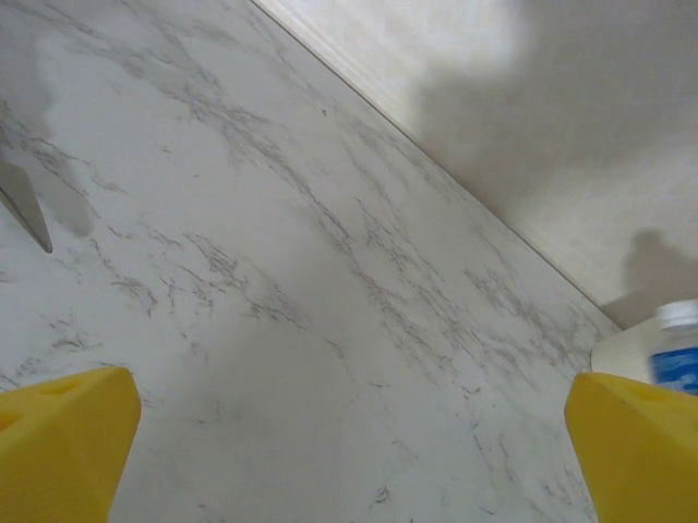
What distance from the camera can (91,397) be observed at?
0.264 feet

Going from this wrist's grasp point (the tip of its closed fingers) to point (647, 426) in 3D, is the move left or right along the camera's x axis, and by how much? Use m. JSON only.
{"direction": "right", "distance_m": 0.049}

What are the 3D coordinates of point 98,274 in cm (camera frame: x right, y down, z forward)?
(-12.9, 0.7, 21.9)

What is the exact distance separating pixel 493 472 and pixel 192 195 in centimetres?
31.3

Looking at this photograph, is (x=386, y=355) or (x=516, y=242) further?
(x=516, y=242)

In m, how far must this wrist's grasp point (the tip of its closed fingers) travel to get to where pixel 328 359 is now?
0.199

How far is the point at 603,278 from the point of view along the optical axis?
2.250ft

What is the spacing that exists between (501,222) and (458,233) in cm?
14.3

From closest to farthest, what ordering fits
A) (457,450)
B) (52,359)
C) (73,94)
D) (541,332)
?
(52,359)
(73,94)
(457,450)
(541,332)

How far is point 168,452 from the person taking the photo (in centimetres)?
20.0

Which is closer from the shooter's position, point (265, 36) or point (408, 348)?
point (408, 348)

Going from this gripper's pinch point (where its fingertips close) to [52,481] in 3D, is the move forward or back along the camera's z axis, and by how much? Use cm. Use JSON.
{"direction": "back", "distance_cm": 2.4}

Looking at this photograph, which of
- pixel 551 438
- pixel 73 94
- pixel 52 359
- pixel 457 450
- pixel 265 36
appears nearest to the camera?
pixel 52 359

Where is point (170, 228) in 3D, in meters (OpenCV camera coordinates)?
(-0.108, -0.019, 0.261)

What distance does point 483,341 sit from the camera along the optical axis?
1.406 feet

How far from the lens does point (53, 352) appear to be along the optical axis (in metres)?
0.190

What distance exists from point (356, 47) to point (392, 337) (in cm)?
34.7

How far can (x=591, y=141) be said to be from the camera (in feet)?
1.736

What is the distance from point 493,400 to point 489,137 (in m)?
0.332

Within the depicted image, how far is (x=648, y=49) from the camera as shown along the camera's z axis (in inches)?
17.60

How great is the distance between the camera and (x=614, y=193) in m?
0.576

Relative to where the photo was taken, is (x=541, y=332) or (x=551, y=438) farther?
(x=541, y=332)

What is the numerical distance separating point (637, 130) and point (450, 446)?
0.444m

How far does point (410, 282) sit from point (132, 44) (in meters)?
0.298

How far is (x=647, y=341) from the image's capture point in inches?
20.56

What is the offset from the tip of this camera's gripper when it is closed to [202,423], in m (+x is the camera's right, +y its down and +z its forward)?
(-0.075, 0.054, 0.121)

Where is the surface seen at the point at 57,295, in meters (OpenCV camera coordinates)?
(-0.139, 0.017, 0.202)
